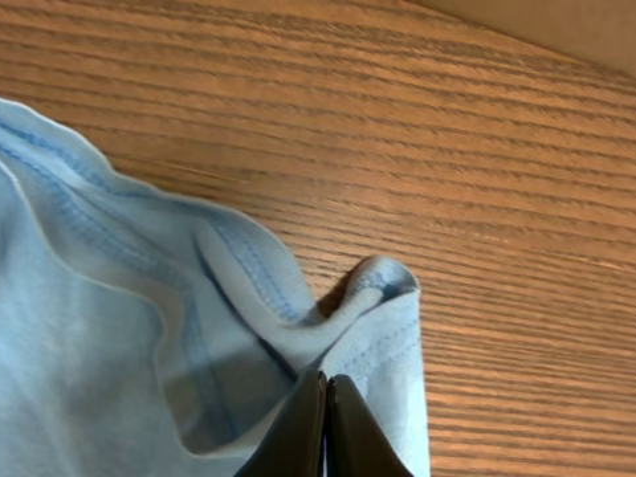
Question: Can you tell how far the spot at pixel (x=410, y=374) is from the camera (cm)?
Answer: around 13.6 cm

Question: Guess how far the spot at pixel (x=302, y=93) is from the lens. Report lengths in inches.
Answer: around 5.7 in

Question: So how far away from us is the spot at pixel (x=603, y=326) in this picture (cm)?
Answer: around 15.8 cm

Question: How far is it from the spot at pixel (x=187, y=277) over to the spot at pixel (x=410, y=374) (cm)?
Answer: around 7.6 cm

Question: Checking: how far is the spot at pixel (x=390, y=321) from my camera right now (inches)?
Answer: around 5.4 in

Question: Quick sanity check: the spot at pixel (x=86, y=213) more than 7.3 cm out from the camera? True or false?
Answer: true

